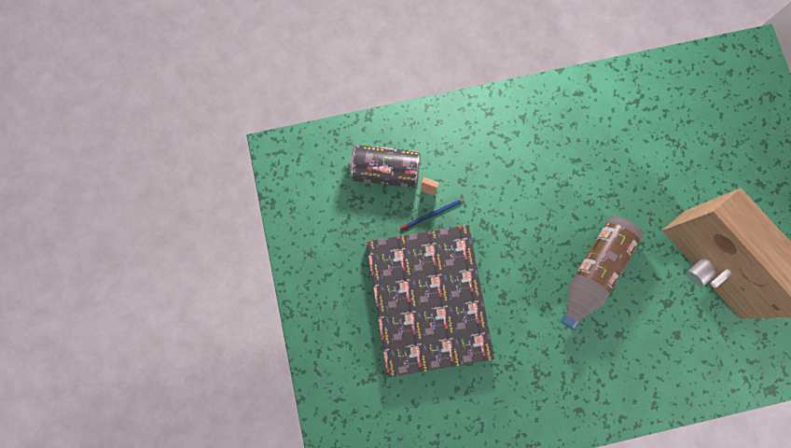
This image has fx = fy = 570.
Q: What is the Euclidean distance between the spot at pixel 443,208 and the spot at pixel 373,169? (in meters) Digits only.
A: 0.150
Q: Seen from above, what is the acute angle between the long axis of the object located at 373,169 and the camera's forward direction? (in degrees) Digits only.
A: 85
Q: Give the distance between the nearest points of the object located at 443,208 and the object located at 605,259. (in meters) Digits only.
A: 0.235
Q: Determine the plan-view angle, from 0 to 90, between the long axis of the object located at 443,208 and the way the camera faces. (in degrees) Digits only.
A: 64
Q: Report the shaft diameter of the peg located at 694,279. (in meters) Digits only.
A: 0.034
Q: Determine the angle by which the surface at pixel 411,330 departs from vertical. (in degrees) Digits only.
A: 90
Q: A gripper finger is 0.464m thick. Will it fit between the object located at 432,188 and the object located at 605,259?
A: No
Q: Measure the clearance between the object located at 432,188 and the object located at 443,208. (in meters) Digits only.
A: 0.026
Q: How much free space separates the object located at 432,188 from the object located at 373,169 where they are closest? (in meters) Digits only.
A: 0.007
